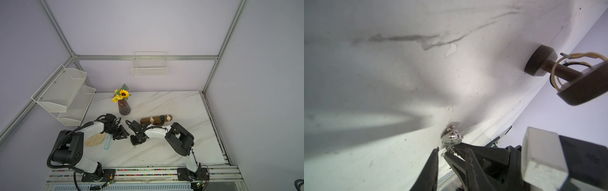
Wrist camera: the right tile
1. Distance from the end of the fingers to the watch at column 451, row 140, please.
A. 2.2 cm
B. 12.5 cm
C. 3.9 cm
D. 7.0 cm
C
